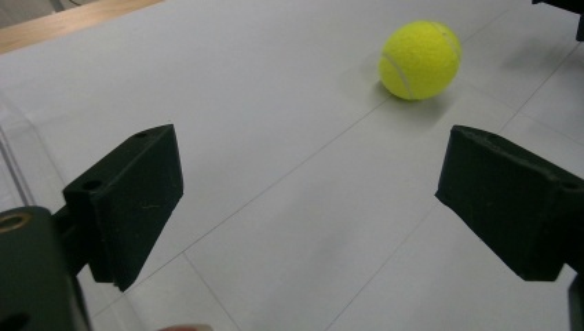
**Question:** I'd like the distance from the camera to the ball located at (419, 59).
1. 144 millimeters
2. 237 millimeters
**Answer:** 2.

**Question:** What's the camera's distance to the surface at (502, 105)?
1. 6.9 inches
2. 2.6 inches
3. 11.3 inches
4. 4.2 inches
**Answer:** 3.

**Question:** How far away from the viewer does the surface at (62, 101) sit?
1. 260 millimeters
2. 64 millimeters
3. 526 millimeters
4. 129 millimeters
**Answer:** 1.

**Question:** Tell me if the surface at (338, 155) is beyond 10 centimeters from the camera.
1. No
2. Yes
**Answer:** 2.

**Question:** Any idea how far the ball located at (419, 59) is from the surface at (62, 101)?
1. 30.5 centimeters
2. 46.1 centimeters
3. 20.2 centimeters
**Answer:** 1.

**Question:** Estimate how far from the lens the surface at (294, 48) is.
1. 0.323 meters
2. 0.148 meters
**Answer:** 1.

